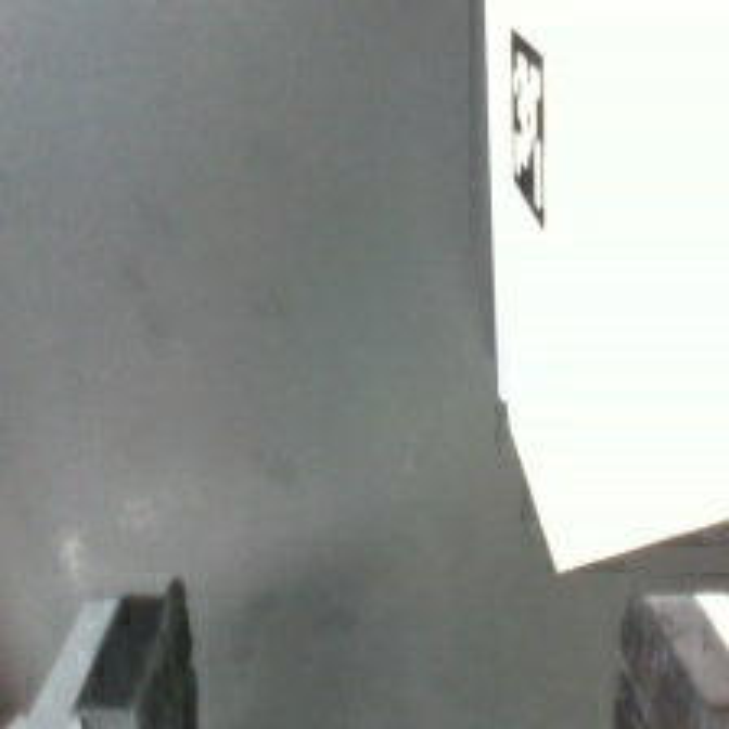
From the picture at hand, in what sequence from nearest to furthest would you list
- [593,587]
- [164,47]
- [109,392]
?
1. [164,47]
2. [109,392]
3. [593,587]

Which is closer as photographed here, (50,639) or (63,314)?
(63,314)

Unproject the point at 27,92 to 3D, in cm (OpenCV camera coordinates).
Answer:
(-7.9, -3.5, 11.9)

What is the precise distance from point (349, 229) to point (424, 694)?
0.100 metres

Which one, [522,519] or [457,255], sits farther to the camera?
[522,519]

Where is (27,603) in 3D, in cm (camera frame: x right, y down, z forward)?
(-10.5, 4.2, 15.8)

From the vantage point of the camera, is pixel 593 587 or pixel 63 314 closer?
pixel 63 314

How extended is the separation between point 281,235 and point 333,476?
1.76 inches

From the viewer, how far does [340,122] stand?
0.414ft

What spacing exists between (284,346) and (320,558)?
0.043m

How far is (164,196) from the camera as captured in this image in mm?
128

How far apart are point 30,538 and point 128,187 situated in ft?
0.235

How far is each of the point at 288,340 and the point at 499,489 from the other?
0.230 feet

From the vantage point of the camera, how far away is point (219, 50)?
0.394ft

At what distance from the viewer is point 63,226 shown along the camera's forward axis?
128mm

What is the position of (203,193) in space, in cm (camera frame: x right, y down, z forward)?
(-4.1, -2.3, 12.8)

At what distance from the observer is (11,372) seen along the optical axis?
0.451 feet

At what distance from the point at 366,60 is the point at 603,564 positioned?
120 millimetres

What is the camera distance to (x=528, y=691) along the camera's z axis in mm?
184

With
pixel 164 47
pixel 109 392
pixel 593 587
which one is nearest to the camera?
pixel 164 47

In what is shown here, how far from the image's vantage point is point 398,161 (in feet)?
0.426

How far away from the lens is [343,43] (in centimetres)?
12.1

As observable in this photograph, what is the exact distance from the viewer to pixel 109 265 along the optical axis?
13.2 cm
